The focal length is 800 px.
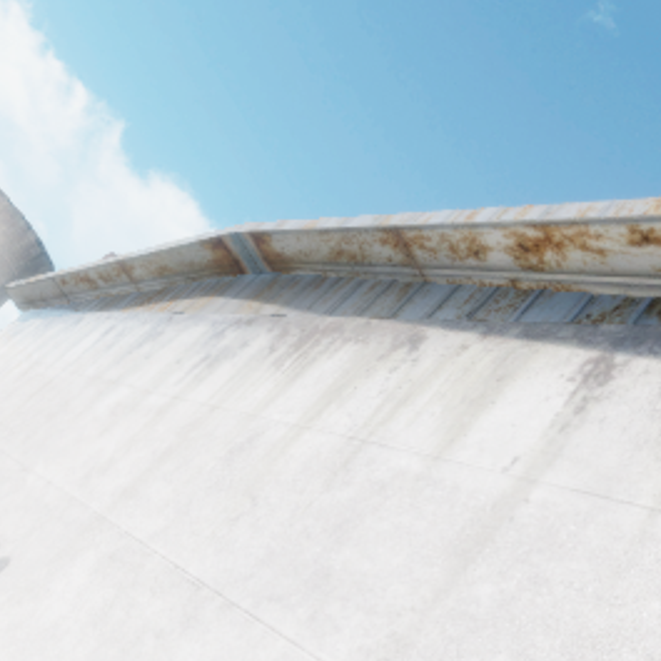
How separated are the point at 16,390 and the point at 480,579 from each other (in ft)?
29.7

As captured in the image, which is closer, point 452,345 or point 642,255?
point 642,255

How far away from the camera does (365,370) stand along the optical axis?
20.6 ft

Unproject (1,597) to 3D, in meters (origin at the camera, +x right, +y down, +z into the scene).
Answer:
(-2.69, 2.17, 6.24)

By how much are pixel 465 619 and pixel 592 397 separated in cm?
154

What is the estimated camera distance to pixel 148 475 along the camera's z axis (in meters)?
6.71

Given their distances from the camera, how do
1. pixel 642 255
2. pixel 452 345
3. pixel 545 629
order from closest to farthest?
pixel 545 629
pixel 642 255
pixel 452 345

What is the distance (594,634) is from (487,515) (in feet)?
3.16

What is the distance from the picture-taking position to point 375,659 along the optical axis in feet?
12.6

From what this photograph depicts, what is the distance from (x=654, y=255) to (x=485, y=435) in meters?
1.45

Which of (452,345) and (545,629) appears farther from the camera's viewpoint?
(452,345)

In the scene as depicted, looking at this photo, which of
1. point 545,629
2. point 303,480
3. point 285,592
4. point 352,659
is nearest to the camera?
point 545,629

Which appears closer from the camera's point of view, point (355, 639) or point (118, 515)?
point (355, 639)

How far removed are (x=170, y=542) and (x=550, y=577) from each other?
288cm

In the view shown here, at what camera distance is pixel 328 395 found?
6.24 m

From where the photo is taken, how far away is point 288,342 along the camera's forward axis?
24.6 feet

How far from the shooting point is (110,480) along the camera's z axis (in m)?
7.01

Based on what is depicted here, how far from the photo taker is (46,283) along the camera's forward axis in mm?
14312

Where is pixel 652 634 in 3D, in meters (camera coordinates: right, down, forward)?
(1.24, 1.19, 3.26)

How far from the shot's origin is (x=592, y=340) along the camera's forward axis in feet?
16.7

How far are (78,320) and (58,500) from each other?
5.99 meters

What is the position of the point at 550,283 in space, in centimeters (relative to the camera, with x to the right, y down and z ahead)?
(151, -33, 579)

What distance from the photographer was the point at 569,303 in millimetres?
5573
